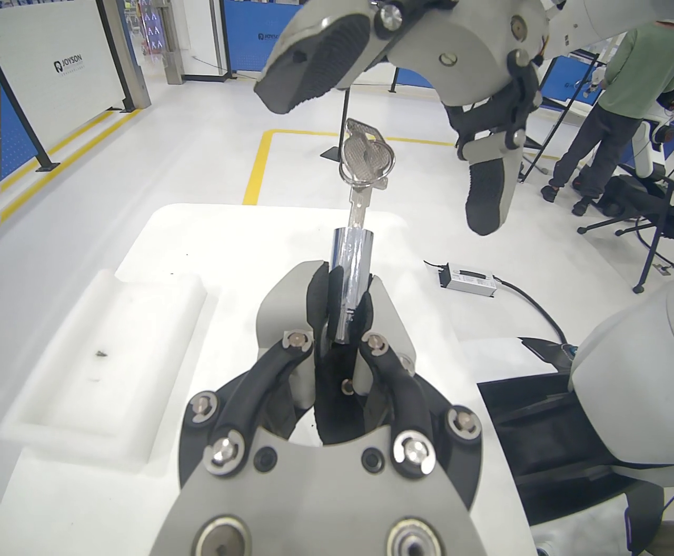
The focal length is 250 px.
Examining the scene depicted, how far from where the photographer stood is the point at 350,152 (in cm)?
12.3

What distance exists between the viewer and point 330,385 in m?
0.113

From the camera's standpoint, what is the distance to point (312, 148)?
2.422 meters

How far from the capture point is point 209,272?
466 millimetres

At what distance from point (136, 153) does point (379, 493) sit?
2.887 m

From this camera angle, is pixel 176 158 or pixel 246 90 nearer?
pixel 176 158

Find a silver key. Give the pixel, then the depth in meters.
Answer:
(363, 174), 0.123 meters

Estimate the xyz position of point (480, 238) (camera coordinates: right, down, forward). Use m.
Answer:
(1.091, -0.301, 1.707)

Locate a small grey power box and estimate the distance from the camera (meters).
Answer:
(469, 279), 1.319 meters

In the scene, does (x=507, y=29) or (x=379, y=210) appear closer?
(x=507, y=29)

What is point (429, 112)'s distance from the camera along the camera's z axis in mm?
3621

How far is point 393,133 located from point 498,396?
10.151 ft

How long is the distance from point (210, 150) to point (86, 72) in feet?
4.889

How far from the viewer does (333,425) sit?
0.368 ft

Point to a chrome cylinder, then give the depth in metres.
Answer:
[349, 287], 0.110 metres

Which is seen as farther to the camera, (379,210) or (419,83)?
(419,83)

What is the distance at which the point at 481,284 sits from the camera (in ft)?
4.258

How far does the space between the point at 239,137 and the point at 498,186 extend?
2.880m

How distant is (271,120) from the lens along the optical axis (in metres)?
2.856

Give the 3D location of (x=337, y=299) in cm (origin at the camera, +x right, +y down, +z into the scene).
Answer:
(0.6, 0.7, 11.1)
